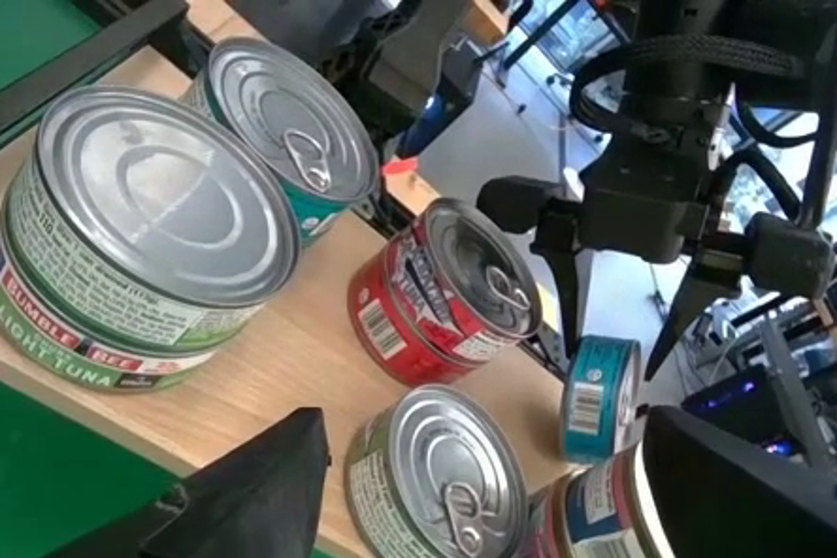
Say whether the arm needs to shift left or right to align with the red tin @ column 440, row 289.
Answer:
left
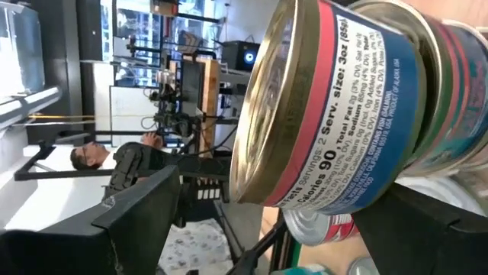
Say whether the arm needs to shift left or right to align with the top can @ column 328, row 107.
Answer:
right
